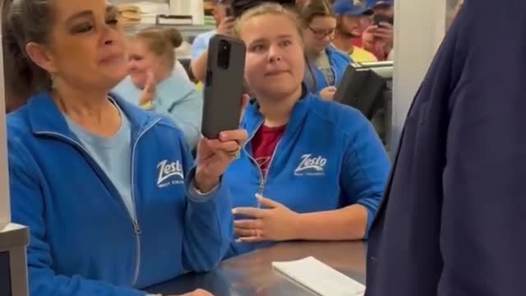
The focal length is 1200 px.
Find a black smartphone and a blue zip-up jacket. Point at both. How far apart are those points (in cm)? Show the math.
Black smartphone: at (223, 85), depth ≈ 214.3 cm
Blue zip-up jacket: at (312, 163), depth ≈ 269.0 cm
Difference across the image ≈ 23.2 cm
Depth difference = 269.0 − 214.3 = 54.7 cm
Total distance = √(difference across the image² + depth difference²) = √(23.2² + 54.7²) = 59.4 cm
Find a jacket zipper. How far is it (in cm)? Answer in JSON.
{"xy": [132, 219], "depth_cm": 212.8}
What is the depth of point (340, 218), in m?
2.58
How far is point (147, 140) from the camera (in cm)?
219.2
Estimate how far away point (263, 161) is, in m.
2.77
